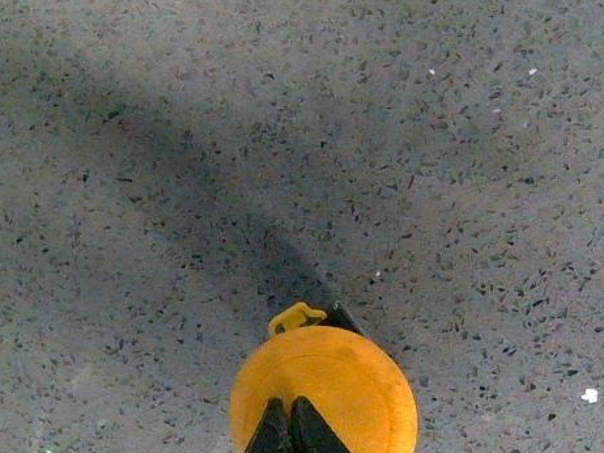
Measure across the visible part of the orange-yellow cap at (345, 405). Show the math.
Actual span ≈ 3.5 cm
Edge pixels: (237, 379), (416, 423)
Span in pixels = √((416 − 237)² + (423 − 379)²) = 184 px
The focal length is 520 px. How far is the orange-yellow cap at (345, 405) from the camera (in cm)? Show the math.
Distance = focal length × actual span / span in pixels = 520 × 3.5 / 184 = 9.9 cm
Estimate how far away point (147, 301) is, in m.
0.181
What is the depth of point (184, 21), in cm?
17.5
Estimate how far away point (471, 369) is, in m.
0.160
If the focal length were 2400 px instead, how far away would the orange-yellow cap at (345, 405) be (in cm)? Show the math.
Distance = focal length × actual span / span in pixels = 2400 × 3.5 / 184 = 45.7 cm
